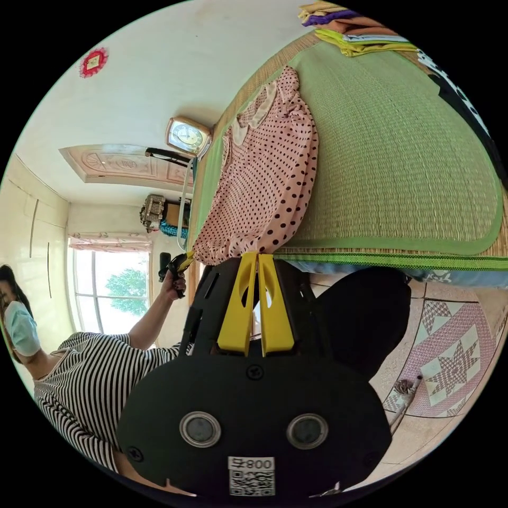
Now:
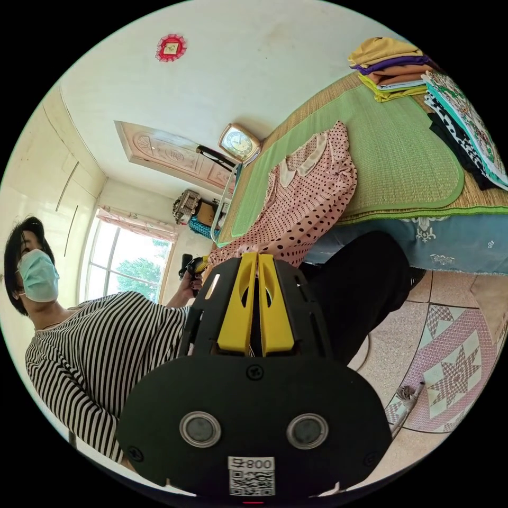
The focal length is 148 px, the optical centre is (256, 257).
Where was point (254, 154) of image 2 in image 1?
[206, 144]
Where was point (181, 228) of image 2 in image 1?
[154, 235]
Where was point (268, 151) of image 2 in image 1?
[219, 136]
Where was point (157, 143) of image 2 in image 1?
[106, 156]
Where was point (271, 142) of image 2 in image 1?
[221, 126]
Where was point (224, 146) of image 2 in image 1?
[172, 143]
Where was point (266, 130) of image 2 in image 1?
[214, 115]
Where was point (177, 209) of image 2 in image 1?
[144, 218]
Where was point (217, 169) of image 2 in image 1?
[173, 168]
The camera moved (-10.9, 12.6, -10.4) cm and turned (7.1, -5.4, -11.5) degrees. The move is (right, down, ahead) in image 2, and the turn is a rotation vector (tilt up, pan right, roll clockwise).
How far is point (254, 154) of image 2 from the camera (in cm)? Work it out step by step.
Match in image 1: (206, 144)
Lens distortion: too large to triangulate
Depth ≈ 115.0 cm
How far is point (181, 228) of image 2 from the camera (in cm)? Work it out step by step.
Match in image 1: (154, 235)
Lens distortion: too large to triangulate
Depth ≈ 294.5 cm
